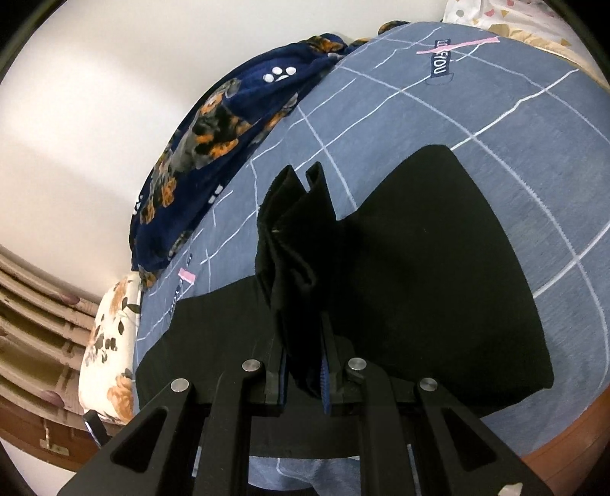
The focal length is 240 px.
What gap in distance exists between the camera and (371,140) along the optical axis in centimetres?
21.2

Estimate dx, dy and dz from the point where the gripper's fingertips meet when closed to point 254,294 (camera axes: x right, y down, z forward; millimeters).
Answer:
(-52, -1, 106)

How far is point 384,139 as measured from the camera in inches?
7.86

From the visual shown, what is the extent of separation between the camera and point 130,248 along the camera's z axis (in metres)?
0.694

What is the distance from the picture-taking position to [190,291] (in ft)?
1.262

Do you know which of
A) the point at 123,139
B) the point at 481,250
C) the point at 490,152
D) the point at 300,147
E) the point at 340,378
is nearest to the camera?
the point at 340,378

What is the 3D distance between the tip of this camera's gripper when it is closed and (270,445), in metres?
0.114

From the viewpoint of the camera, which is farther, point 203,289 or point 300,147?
point 203,289

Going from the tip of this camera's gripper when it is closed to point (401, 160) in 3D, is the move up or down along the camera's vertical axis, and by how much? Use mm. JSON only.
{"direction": "up", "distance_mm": 122}

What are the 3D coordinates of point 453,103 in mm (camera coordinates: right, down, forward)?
(143, -149, 152)

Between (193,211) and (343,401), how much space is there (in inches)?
19.75

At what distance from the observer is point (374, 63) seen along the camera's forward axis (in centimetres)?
26.8

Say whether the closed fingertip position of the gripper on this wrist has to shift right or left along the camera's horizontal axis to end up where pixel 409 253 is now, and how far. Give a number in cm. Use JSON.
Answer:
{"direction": "right", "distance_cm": 5.9}

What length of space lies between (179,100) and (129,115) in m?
0.152

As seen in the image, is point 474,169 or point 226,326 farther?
point 226,326

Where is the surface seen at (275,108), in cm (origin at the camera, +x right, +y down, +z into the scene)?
(-5.4, -28.7, 37.8)

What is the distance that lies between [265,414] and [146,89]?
0.684m

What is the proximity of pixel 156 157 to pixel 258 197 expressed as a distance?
0.457m

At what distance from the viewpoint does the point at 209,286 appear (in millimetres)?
332

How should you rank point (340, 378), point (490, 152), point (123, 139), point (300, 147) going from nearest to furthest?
point (340, 378) < point (490, 152) < point (300, 147) < point (123, 139)

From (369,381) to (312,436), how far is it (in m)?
0.103

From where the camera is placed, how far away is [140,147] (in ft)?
1.593

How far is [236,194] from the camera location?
38.6 cm

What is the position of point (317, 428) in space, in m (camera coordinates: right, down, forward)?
(0.009, 0.113, 0.128)

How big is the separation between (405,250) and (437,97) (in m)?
0.182

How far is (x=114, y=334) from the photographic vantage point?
61.5cm

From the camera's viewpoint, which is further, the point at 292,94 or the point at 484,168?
the point at 292,94
